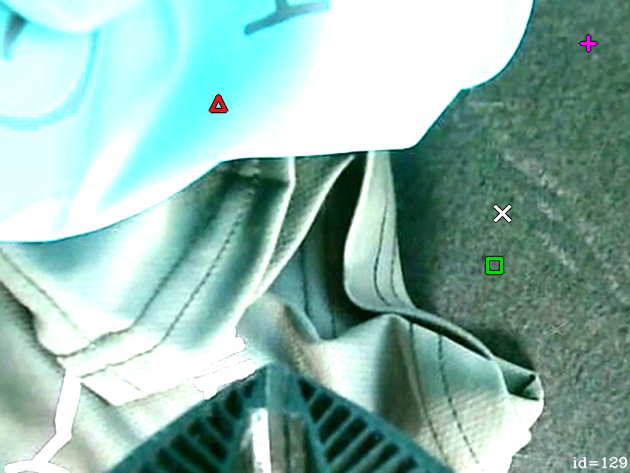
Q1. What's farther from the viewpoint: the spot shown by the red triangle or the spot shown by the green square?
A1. spot shown by the green square

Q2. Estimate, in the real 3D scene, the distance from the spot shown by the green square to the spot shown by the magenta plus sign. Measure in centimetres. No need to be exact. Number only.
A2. 7

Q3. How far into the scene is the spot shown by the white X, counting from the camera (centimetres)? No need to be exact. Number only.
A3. 22

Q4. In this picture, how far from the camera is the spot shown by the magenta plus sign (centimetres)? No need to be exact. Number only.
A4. 21

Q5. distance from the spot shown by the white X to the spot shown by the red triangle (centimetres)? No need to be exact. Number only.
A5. 12

